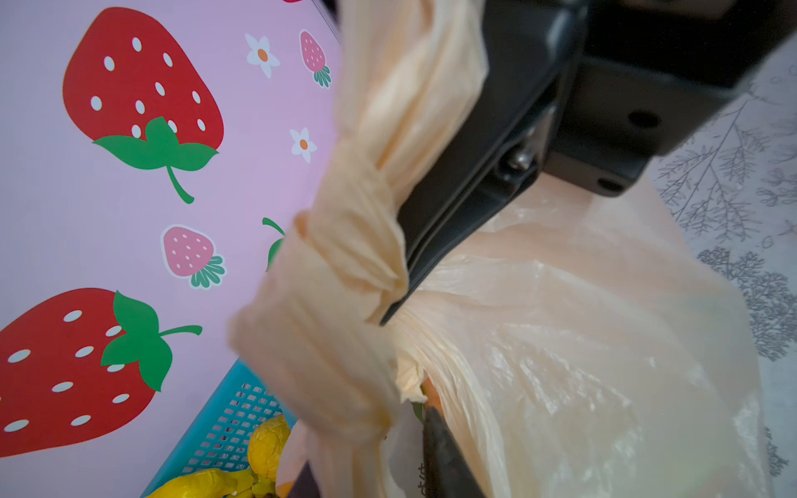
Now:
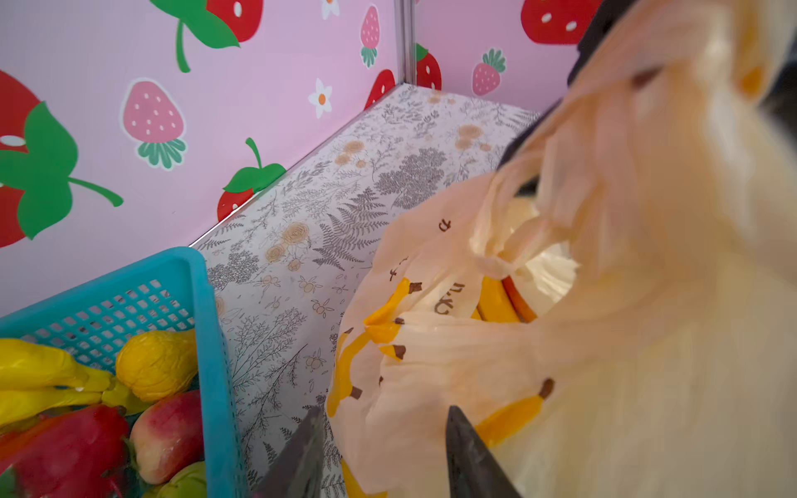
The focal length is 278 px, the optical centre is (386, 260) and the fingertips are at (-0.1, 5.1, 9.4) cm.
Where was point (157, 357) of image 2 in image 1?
[273, 445]
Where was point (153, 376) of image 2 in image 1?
[277, 461]
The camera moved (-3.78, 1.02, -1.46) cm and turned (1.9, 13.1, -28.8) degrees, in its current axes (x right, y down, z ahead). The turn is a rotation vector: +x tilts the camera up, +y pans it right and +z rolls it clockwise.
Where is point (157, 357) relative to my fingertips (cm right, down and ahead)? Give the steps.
In image 1: (273, 445)
Lens distortion: small, but non-square pixels can throw off triangulation
Estimated depth ≈ 25.6 cm
Right of the camera ≈ -21.1 cm
Down from the camera ≈ 8.2 cm
From the fingertips = (right, down, depth) - fingertips = (-21.1, 8.2, 25.6) - (-0.1, 5.1, 9.4) = (-21.0, 3.1, 16.2) cm
Between the fingers? no
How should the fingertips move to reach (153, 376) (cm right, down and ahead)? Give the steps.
In image 1: (277, 461)
Lens distortion: small, but non-square pixels can throw off triangulation
Estimated depth ≈ 25.1 cm
Right of the camera ≈ -21.1 cm
Down from the camera ≈ 9.7 cm
From the fingertips = (right, down, depth) - fingertips = (-21.1, 9.7, 25.1) - (-0.1, 5.1, 9.4) = (-21.0, 4.6, 15.7) cm
Between the fingers? no
